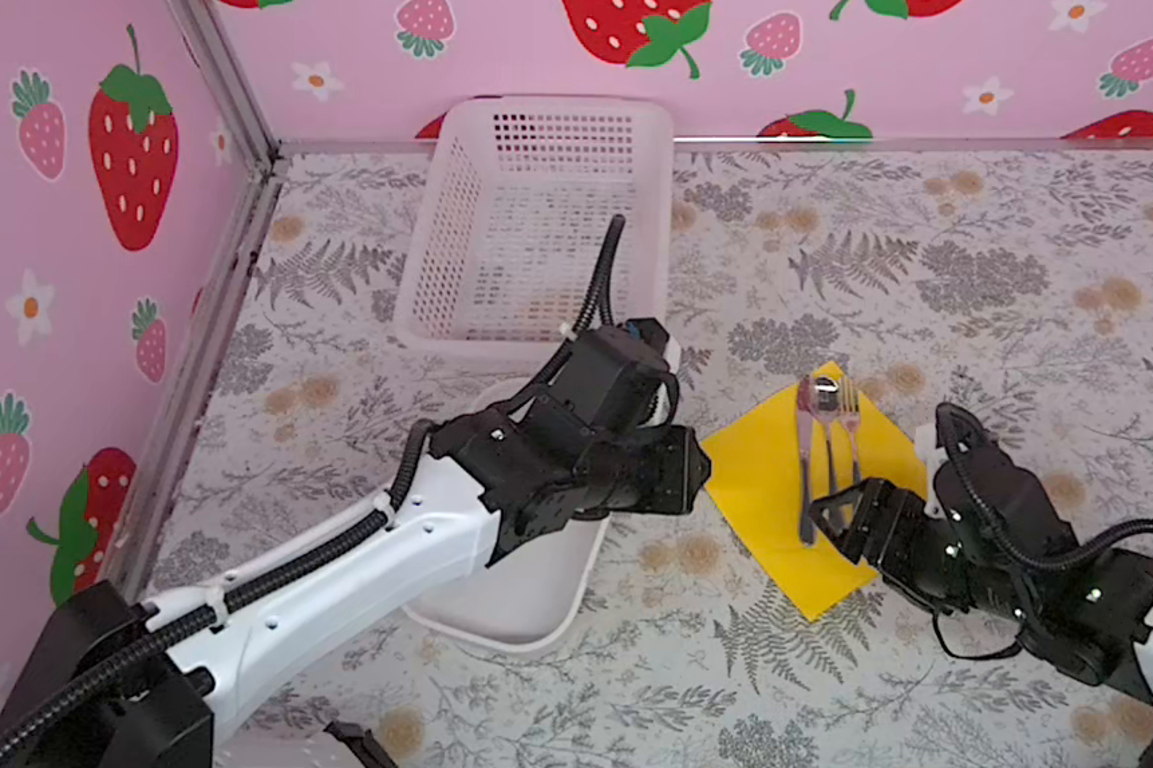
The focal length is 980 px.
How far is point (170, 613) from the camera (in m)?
0.446
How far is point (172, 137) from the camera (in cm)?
107.9
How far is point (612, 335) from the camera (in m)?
0.666
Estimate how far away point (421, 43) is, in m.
1.164
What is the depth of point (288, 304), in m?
1.089
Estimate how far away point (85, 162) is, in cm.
92.2
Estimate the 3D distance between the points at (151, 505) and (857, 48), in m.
0.915
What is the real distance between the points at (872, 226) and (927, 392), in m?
0.230
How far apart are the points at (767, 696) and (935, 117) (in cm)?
73.8
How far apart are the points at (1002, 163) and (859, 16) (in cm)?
27.2
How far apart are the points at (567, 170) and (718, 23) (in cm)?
25.4
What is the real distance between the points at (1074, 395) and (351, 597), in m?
0.781
